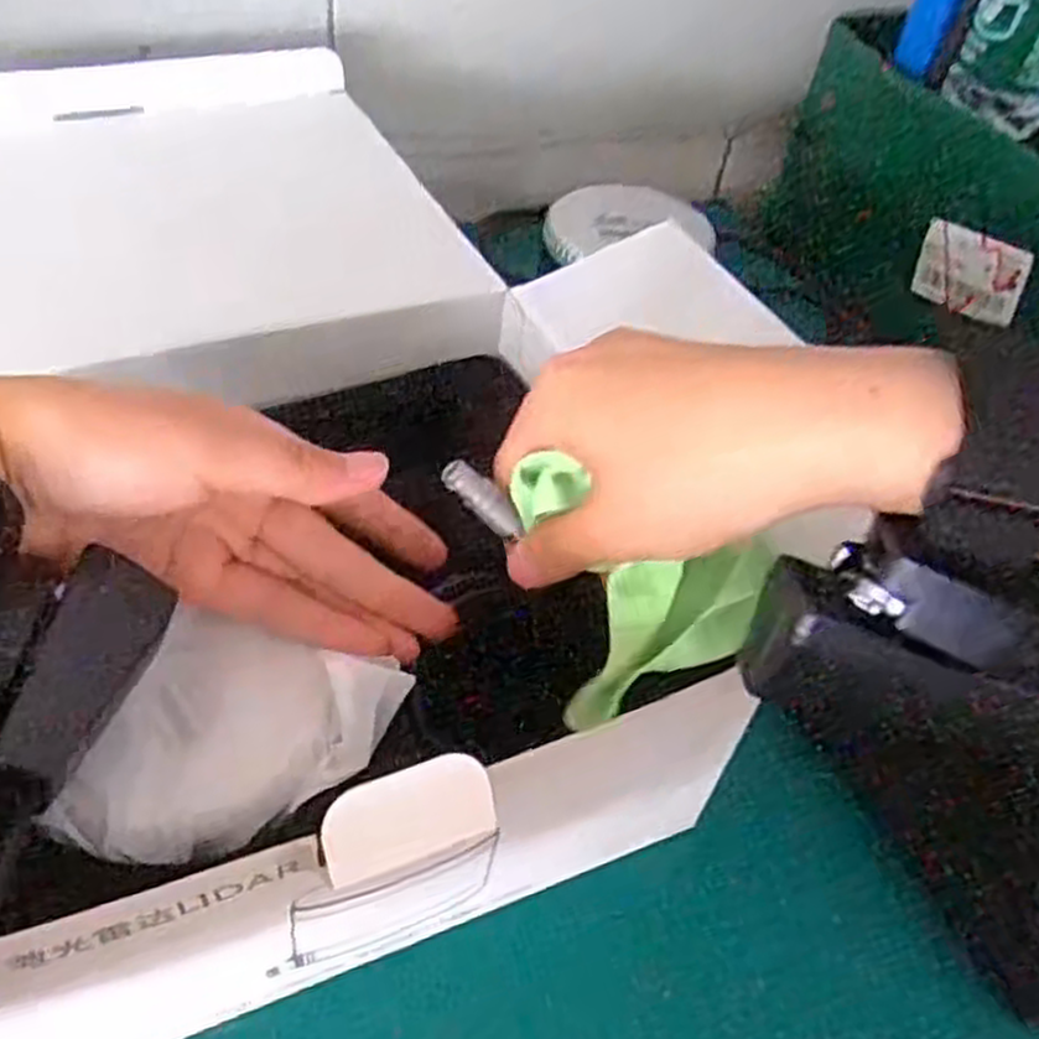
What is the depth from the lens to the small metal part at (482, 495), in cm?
30.1
